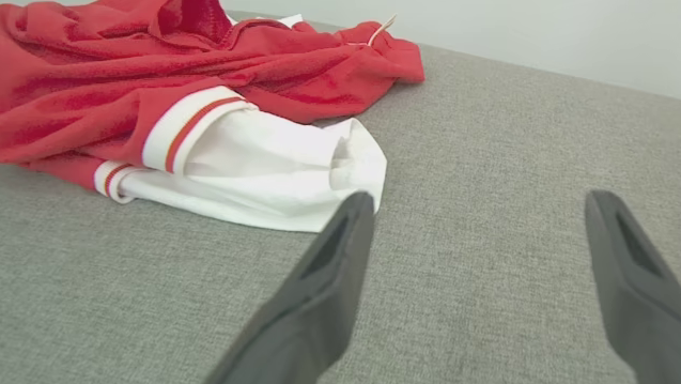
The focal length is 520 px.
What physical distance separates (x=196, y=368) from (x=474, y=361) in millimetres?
107

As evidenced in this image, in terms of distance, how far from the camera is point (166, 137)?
249mm

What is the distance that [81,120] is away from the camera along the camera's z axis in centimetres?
26.7

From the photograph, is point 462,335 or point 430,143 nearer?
point 462,335

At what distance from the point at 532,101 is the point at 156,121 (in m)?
0.262

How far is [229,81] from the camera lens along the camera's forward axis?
306 mm

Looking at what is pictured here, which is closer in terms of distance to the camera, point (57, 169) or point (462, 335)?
point (462, 335)

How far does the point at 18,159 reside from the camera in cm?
27.7

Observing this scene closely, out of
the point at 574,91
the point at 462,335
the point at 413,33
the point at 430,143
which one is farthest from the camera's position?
the point at 413,33

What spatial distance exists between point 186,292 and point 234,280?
19mm

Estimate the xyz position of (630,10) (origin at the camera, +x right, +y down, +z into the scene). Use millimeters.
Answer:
(327, -212, 536)

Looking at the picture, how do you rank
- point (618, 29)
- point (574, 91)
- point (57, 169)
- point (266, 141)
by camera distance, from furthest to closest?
1. point (618, 29)
2. point (574, 91)
3. point (57, 169)
4. point (266, 141)

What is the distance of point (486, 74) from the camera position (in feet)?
1.379

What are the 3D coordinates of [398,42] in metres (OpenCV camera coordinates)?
(0.046, -0.121, 0.421)

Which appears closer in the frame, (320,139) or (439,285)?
(439,285)

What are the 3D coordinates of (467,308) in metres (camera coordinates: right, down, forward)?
(0.055, 0.052, 0.223)

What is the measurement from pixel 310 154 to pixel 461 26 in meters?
0.428

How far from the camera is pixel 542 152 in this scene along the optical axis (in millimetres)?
315

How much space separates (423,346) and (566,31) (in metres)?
0.499

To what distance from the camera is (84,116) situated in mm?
275

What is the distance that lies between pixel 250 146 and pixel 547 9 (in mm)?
457

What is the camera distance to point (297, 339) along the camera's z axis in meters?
0.080

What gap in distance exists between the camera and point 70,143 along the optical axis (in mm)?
271
